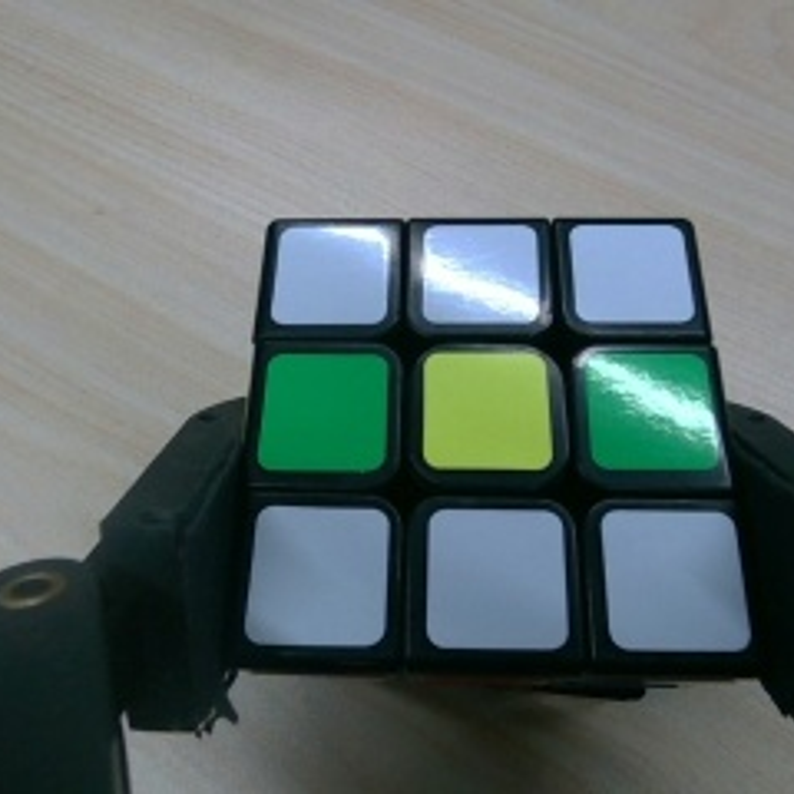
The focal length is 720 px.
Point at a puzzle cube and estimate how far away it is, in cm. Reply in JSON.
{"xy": [501, 444], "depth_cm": 7.4}
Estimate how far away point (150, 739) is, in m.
0.121
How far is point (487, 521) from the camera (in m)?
0.071
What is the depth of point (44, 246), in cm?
16.2
